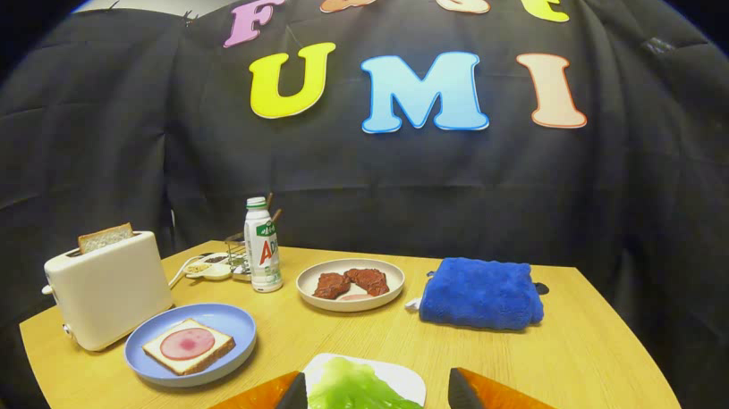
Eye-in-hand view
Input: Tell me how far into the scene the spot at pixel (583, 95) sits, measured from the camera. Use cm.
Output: 51.1 cm
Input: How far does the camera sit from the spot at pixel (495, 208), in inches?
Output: 25.5 in
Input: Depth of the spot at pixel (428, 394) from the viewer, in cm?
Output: 19.8 cm
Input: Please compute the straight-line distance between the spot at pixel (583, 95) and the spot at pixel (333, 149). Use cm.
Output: 67.0 cm
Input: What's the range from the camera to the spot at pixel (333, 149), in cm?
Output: 77.9 cm
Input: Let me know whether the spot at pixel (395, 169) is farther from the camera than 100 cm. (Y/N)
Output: N
